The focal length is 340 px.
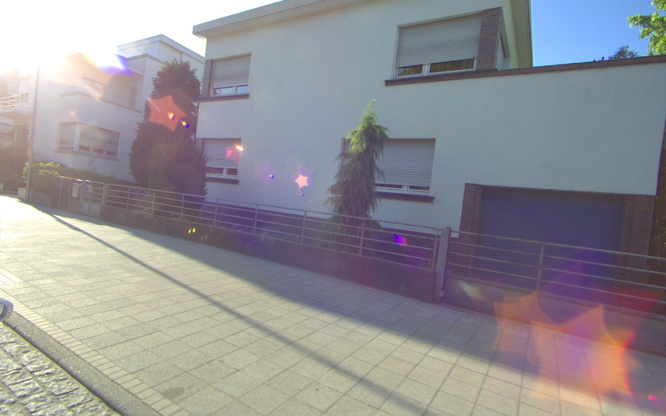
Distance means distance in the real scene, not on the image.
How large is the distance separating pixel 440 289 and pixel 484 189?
3763mm

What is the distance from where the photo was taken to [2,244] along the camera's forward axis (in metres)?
6.68

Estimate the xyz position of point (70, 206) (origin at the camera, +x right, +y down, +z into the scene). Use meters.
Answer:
(-9.91, -0.38, 12.83)

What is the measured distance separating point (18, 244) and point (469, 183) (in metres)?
9.87

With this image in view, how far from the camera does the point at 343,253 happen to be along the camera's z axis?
6.67m

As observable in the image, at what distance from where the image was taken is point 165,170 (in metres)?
10.6

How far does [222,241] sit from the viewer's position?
27.8 feet

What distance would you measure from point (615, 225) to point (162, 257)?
9.34 meters

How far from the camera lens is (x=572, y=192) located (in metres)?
7.50

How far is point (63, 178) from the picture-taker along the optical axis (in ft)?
43.8

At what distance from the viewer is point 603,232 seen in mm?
7215

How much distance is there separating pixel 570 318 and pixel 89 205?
47.3ft

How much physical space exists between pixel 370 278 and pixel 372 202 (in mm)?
2342

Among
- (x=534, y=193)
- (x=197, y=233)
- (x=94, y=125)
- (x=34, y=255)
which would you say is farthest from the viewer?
(x=94, y=125)

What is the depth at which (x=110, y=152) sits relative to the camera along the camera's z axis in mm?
21355

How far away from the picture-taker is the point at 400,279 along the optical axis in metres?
6.03

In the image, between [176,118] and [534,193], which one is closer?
[534,193]

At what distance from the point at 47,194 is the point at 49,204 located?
41cm

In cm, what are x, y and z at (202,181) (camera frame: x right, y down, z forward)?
(-449, -119, 1168)

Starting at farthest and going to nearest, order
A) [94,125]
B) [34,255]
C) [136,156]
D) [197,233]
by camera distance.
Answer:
[94,125] → [136,156] → [197,233] → [34,255]

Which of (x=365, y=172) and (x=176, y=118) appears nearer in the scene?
(x=365, y=172)

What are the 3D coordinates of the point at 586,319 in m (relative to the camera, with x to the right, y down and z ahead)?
(3.62, 1.41, 4.93)

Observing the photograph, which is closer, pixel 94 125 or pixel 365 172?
pixel 365 172
